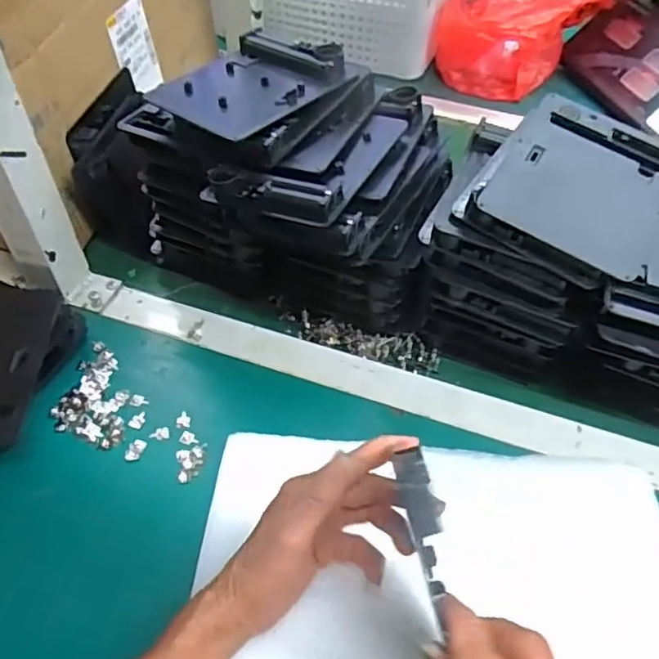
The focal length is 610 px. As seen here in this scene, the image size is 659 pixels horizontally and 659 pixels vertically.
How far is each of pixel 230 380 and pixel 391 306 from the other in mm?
149

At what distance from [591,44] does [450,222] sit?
56.6 centimetres

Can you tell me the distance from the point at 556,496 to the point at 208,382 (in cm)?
28.6

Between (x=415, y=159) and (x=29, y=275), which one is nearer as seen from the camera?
(x=415, y=159)

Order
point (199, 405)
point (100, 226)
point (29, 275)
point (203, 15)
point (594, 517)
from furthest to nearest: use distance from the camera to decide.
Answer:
1. point (203, 15)
2. point (100, 226)
3. point (29, 275)
4. point (199, 405)
5. point (594, 517)

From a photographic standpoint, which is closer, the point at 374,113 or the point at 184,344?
the point at 374,113

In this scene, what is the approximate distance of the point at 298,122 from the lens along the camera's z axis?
0.470 meters

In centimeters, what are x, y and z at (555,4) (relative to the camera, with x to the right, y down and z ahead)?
(27.0, -38.8, 73.3)

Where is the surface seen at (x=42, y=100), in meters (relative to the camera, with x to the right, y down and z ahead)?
(-0.245, -0.195, 0.522)

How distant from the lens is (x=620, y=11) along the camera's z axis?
814 millimetres

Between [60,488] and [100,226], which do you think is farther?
[100,226]

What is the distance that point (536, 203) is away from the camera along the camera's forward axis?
41.8 cm

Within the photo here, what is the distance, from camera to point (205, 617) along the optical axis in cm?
33.9

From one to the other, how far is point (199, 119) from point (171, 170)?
0.072m

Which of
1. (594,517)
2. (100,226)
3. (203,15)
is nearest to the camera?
(594,517)

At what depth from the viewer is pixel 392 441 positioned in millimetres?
385

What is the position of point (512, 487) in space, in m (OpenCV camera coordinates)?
(0.133, 0.115, 0.447)

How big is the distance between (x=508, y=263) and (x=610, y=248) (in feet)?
0.216

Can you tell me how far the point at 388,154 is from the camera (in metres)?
0.460

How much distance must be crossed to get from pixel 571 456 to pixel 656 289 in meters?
0.144

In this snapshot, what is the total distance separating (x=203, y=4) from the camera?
2.535 ft

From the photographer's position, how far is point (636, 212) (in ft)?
1.373

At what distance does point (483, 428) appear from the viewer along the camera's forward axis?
490mm
